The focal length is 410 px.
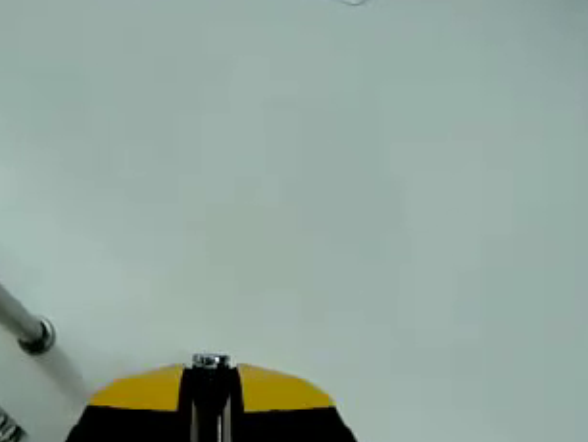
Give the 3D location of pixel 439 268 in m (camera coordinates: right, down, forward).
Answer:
(0.070, 0.023, 0.186)

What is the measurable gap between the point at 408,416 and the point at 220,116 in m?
0.18

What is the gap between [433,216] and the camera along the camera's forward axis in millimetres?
203

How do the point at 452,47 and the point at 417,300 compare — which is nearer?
the point at 417,300

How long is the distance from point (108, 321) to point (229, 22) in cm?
24.5

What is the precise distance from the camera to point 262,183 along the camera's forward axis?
0.656 feet

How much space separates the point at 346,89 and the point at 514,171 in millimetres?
123

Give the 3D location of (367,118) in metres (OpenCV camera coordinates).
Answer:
(0.047, -0.061, 0.240)

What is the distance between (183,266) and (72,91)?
0.15 meters

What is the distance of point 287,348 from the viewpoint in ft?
0.51

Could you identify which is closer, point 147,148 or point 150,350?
point 150,350

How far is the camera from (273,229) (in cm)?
18.6

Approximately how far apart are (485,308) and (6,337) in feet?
0.70

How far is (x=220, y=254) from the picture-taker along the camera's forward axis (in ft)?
0.57

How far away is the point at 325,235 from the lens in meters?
0.19

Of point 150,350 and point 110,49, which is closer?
point 150,350

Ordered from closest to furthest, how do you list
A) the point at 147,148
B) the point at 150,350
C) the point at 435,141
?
1. the point at 150,350
2. the point at 147,148
3. the point at 435,141

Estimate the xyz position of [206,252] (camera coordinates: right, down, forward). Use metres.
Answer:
(-0.038, 0.014, 0.174)

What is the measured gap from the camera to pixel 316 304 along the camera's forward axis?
168 millimetres

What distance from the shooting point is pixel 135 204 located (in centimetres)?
18.3

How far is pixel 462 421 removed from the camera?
145mm

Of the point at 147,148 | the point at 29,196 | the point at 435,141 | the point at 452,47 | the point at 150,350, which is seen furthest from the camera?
the point at 452,47

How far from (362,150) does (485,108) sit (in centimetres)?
12.0
